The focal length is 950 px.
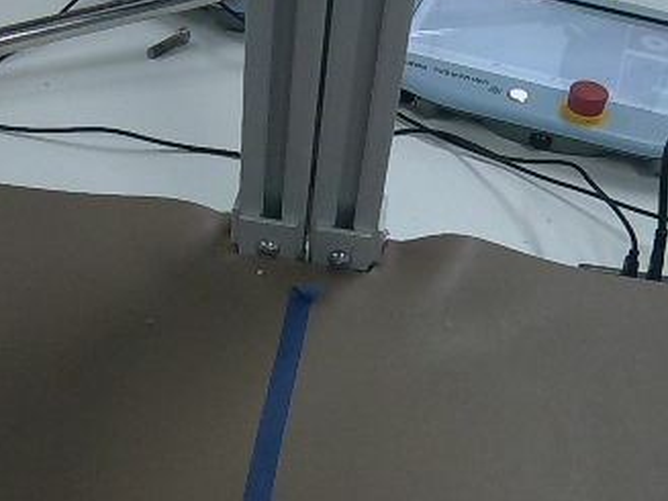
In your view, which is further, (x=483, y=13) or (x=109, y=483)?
(x=483, y=13)

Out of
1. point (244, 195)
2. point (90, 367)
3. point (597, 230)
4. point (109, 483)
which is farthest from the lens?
point (597, 230)

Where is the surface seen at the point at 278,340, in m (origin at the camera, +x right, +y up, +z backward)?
(-0.023, -0.038, -0.406)

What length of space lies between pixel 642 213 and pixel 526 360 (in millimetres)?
274

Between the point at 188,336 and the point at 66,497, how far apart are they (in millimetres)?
87

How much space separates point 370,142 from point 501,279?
0.100m

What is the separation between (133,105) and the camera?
0.710 metres

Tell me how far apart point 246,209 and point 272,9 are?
0.098 meters

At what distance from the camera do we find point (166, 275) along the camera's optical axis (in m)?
0.427

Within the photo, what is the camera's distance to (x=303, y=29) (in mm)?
360

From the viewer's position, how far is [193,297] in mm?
419

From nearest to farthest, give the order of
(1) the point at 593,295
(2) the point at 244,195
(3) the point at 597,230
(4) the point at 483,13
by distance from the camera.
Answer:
(2) the point at 244,195
(1) the point at 593,295
(3) the point at 597,230
(4) the point at 483,13

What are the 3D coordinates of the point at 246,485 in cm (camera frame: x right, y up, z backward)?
(-3.2, -8.7, -35.2)

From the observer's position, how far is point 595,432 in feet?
1.261

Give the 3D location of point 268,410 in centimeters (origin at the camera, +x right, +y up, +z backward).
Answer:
(-2.6, -6.3, -37.9)

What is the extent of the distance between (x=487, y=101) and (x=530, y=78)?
0.191 ft

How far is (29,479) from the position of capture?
34.6 cm

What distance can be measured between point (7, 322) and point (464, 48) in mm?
472

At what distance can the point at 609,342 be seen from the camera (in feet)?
1.389

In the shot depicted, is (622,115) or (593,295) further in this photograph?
(622,115)

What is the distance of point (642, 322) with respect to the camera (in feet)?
1.428

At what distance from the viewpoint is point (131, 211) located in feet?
1.491
